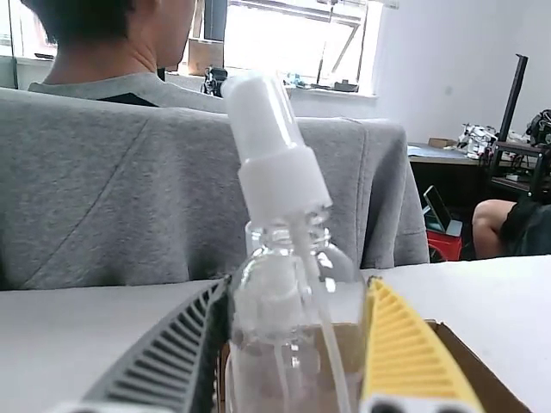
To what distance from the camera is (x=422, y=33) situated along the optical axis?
219.6cm

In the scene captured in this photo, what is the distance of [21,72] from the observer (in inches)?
71.30

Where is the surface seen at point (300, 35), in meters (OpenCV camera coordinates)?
(0.142, -1.053, 2.389)

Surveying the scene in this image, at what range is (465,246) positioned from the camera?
1.526 m

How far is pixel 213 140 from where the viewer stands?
36.5cm

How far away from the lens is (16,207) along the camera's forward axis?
340mm

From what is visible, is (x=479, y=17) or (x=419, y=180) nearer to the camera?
(x=419, y=180)

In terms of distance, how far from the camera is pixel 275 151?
0.352 feet

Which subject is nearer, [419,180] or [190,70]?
[419,180]

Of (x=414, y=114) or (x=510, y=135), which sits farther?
(x=414, y=114)

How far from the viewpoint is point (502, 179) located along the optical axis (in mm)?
1640

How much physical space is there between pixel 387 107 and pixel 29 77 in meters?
1.847

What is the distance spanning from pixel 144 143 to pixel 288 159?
0.271 metres

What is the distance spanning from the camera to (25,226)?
34.6 cm

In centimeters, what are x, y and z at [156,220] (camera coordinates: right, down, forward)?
(-11.5, 1.3, 37.1)

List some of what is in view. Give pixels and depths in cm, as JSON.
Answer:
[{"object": "bottle", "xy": [284, 301], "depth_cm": 10.6}]

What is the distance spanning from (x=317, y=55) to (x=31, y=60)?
1.553 metres

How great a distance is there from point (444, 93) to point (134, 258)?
230.5 centimetres
